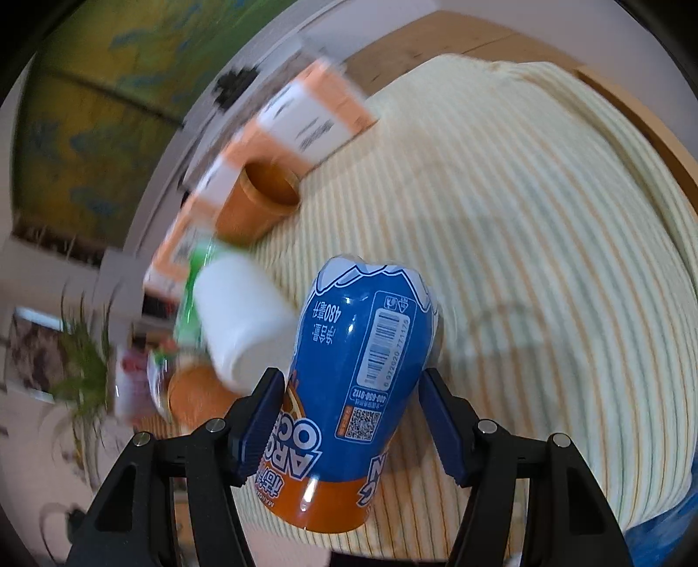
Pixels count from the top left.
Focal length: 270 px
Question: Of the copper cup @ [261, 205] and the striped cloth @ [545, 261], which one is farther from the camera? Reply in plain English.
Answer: Between the striped cloth @ [545, 261] and the copper cup @ [261, 205], the one lying at greater depth is the copper cup.

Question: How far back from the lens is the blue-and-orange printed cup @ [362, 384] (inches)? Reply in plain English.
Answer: The blue-and-orange printed cup @ [362, 384] sits 3.8 in from the camera.

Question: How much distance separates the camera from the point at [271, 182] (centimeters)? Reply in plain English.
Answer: The distance from the camera to the point at [271, 182] is 25.1 cm.

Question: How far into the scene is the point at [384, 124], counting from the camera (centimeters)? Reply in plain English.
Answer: Measured from the camera, the point at [384, 124] is 21.5 cm away.

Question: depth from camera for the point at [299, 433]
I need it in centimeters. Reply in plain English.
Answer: Relative to the camera, the point at [299, 433] sits at a depth of 9.8 cm.

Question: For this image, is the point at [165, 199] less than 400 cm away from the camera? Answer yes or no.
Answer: Yes.

